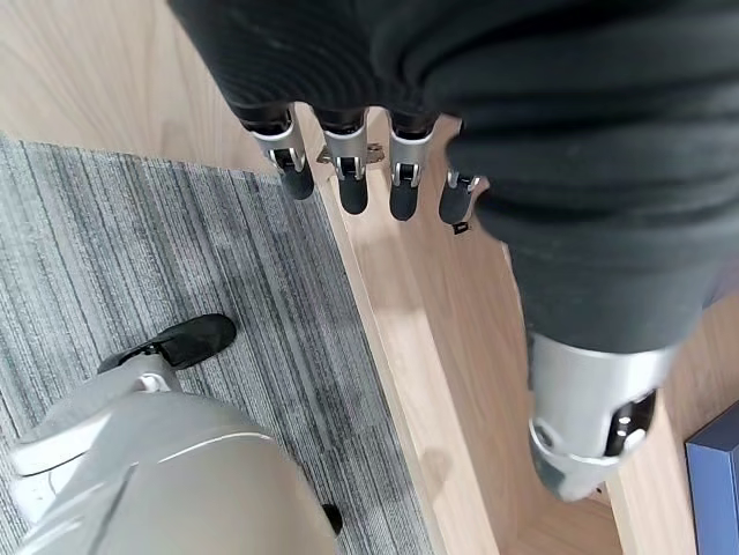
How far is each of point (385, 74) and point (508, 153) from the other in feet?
0.094

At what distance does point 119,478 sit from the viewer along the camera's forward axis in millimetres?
161

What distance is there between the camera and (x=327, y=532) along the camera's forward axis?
159 millimetres

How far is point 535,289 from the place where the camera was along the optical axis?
2.66 inches

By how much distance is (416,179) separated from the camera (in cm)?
16.7

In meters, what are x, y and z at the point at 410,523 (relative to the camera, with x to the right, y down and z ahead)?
(0.067, 0.439, 0.712)

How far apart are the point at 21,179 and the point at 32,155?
0.123 ft

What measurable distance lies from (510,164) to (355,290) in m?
0.615

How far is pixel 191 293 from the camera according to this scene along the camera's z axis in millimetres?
572

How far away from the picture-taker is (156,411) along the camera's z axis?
220 millimetres

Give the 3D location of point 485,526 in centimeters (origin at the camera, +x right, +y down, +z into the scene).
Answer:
(21.0, 43.9, 70.1)

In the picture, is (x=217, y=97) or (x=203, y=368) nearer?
(x=217, y=97)

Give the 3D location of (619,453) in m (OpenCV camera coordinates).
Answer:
(0.050, 0.032, 0.075)

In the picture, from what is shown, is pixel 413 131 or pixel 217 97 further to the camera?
pixel 217 97

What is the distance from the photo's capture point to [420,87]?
65 millimetres

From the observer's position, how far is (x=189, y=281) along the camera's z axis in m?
0.572

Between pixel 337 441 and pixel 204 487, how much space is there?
1.799 ft

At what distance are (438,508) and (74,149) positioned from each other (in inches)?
32.37

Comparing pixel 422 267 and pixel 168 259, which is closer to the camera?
pixel 168 259

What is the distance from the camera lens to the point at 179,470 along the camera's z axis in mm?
153

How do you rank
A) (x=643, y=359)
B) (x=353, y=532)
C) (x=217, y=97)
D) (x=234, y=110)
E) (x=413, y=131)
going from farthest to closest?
(x=353, y=532) → (x=217, y=97) → (x=413, y=131) → (x=234, y=110) → (x=643, y=359)

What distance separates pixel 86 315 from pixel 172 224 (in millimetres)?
174

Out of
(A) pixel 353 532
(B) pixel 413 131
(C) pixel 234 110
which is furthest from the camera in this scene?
(A) pixel 353 532
